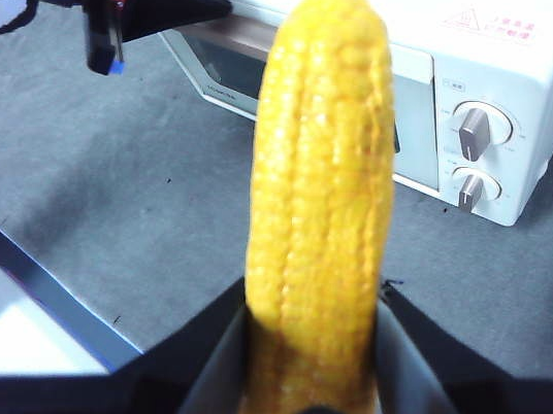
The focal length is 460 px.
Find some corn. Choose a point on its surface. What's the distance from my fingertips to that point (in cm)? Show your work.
Where the fingertips would meet: at (312, 288), depth ~ 13.4 cm
Corn: at (320, 201), depth ~ 10.0 cm
Forward = object depth - fingertip depth = 10.0 - 13.4 = -3.4 cm
Right of the fingertips ~ 0.2 cm
Down from the fingertips ~ -2.5 cm
Straight-line distance = sqrt(forward**2 + right**2 + down**2) = sqrt((-3.4)**2 + 0.2**2 + (-2.5)**2) = 4.2 cm
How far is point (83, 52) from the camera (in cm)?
69.8
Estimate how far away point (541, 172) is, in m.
0.37
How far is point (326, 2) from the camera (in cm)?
10.1
